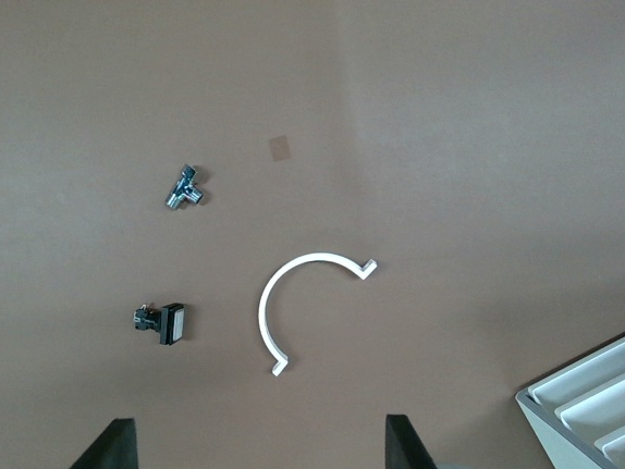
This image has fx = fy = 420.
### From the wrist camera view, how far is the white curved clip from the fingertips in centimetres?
~39.5 cm.

